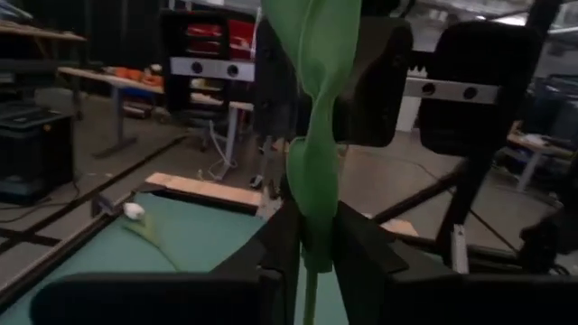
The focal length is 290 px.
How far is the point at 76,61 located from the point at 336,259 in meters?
4.32

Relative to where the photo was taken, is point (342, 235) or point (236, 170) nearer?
point (342, 235)

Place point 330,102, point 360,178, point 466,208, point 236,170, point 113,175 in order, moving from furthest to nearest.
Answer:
1. point 360,178
2. point 236,170
3. point 113,175
4. point 466,208
5. point 330,102

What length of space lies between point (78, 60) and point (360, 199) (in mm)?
3699

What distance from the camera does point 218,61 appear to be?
0.16 m

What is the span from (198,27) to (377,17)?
0.314ft

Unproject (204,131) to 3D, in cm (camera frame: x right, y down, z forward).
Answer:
(-116.7, -46.0, 395.3)

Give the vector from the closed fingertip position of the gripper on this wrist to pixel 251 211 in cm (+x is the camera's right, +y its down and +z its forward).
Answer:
(-10.8, 9.6, 61.6)

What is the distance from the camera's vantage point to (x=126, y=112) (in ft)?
14.75

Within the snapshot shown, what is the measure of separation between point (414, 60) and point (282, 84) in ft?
0.24

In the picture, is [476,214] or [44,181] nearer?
[44,181]

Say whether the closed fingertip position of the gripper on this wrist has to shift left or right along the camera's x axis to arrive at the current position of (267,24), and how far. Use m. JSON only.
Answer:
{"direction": "left", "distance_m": 0.021}

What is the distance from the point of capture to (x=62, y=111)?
2.31 metres

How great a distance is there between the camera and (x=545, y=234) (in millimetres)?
689

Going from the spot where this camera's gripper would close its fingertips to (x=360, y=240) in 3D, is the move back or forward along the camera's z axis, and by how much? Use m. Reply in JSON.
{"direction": "back", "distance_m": 0.035}

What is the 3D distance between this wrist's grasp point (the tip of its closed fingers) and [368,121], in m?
0.06

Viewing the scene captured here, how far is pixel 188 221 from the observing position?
2.100ft

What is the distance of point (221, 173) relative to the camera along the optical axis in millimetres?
3094

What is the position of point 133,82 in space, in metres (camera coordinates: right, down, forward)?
(-1.519, -0.797, 2.797)

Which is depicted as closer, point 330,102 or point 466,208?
point 330,102

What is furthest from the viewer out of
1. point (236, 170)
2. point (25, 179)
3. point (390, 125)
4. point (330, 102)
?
point (236, 170)

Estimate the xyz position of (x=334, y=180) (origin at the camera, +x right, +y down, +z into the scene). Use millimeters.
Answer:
(13, 4, 88)

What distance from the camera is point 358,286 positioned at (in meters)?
0.07

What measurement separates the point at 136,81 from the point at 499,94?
3.23m

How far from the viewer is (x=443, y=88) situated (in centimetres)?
14.8

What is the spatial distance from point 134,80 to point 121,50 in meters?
1.38

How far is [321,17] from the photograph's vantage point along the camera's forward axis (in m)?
0.08
